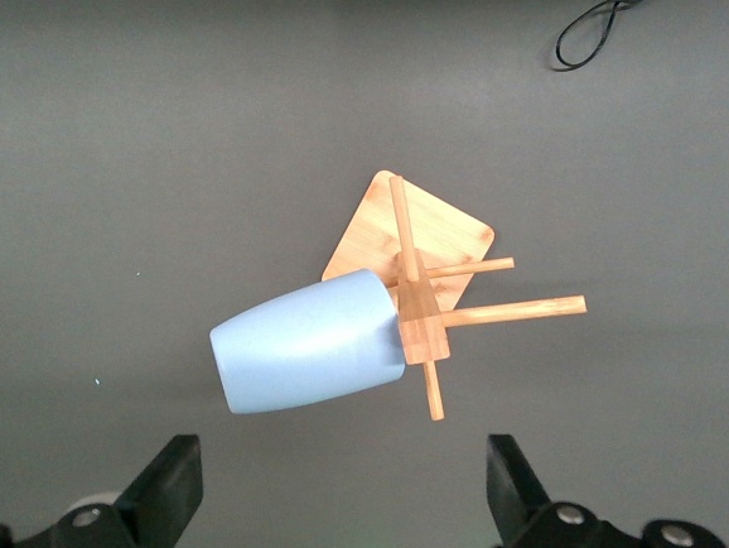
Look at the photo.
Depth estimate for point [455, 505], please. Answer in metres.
Around 0.648 metres.

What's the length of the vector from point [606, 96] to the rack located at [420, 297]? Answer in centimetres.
Straight line: 41.6 centimetres.

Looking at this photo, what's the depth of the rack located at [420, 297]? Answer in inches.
About 12.5 inches.

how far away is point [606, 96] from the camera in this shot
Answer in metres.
Its depth is about 0.569 metres.

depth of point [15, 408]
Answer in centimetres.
66.1 centimetres, roughly.

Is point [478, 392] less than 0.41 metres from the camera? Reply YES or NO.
NO

